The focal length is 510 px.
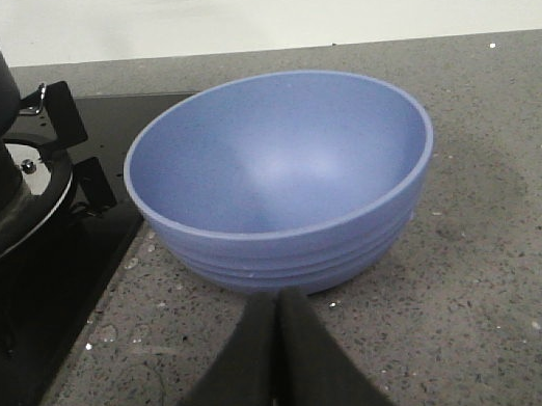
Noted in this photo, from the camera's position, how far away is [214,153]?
0.30m

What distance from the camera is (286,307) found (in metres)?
0.10

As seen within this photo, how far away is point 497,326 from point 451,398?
4.4 cm

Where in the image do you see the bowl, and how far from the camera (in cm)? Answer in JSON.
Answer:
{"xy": [282, 185], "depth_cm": 31.6}

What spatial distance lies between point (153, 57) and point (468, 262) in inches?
16.85

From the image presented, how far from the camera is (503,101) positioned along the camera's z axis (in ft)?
1.26

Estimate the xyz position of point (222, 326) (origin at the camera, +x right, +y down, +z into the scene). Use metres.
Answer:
(-0.024, 0.061, 0.255)

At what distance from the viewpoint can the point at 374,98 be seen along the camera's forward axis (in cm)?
28.1

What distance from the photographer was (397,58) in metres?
0.47

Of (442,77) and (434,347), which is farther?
(442,77)

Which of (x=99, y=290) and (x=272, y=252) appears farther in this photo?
(x=99, y=290)

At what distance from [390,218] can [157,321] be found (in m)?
0.13

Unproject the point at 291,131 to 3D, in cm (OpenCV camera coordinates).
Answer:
(1.3, -4.5, 31.4)

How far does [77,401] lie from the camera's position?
0.770 feet

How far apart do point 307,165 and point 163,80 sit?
0.25 metres

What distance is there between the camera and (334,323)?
0.25 metres

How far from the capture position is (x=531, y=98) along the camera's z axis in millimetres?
383
